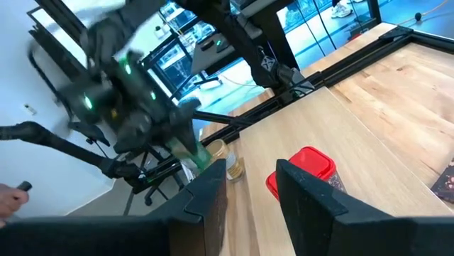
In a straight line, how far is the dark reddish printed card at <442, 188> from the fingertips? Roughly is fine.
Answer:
400 millimetres
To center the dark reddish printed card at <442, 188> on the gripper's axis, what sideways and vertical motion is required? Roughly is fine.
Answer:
313 millimetres right and 152 millimetres down
